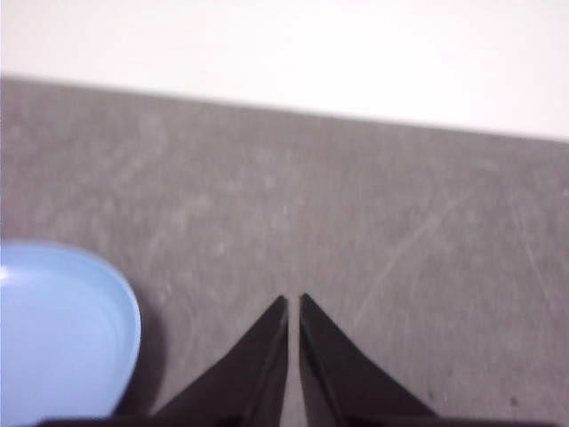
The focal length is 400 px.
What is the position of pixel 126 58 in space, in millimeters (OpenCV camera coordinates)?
(-269, -251, 657)

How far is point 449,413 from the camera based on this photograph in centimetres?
24.1

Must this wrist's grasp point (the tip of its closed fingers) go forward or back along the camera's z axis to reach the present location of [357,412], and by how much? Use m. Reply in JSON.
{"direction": "back", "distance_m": 0.056}

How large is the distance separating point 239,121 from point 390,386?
590mm

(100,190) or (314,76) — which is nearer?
(100,190)

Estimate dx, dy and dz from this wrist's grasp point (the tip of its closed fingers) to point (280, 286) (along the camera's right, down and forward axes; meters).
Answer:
(-0.010, 0.030, 0.194)

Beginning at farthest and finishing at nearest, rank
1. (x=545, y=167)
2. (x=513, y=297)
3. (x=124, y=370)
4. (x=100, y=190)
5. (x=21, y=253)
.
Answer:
(x=545, y=167) > (x=100, y=190) > (x=513, y=297) > (x=21, y=253) > (x=124, y=370)

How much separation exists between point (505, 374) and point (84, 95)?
2.213 feet

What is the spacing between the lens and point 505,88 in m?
0.631

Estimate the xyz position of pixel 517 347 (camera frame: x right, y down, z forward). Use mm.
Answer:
(163, 98, 291)

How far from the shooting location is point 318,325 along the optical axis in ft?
0.329

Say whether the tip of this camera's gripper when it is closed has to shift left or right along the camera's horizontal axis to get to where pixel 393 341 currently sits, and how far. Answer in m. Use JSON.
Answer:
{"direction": "right", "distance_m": 0.071}

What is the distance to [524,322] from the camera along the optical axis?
0.314 metres

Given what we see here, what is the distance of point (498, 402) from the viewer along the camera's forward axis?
0.822ft

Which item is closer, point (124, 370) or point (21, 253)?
point (124, 370)

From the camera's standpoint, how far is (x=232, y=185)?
1.476 feet

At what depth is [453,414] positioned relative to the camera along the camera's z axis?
9.50 inches

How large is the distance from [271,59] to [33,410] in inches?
22.09

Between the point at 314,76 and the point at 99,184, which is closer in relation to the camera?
the point at 99,184

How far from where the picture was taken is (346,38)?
24.17 inches

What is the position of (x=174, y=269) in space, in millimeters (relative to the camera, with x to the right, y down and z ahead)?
(-94, 46, 323)

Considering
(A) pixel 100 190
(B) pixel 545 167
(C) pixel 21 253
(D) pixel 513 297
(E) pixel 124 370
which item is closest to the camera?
(E) pixel 124 370

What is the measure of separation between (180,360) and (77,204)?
0.701 ft

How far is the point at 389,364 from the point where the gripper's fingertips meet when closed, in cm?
17.3

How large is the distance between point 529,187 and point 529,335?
0.966ft

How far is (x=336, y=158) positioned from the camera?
21.48 inches

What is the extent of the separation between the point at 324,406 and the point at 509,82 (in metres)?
0.680
